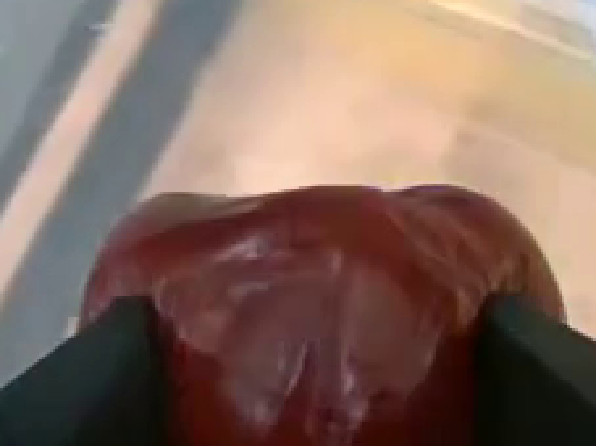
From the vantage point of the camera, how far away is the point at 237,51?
0.319m

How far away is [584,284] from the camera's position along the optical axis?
284 millimetres

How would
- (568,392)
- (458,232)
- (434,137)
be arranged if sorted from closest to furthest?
(568,392), (458,232), (434,137)

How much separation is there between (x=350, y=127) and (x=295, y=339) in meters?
0.217

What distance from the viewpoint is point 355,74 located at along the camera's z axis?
0.310 m

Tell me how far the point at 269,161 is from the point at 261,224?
0.209m

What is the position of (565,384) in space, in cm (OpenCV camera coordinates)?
(2.5, 1.5, 8.1)

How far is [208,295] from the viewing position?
97 millimetres

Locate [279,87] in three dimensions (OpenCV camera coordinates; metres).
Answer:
(-0.007, -0.050, 0.314)

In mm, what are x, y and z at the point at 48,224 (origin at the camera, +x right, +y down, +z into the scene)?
(-92, 0, 308)

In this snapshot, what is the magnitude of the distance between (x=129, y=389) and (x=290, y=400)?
0.019m

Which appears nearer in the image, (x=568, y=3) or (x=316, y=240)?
(x=316, y=240)

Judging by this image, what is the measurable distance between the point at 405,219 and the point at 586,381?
0.101 ft

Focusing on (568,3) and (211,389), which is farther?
(568,3)

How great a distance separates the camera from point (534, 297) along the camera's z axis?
0.375 ft

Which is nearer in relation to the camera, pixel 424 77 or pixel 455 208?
pixel 455 208

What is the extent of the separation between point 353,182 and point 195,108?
6.6 cm

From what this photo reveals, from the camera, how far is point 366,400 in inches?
3.73

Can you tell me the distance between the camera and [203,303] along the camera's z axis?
0.097 m

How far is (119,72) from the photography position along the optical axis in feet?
1.043

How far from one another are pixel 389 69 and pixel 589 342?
0.745 feet

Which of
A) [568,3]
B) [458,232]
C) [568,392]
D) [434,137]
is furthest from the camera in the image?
[434,137]

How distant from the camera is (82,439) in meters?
0.069
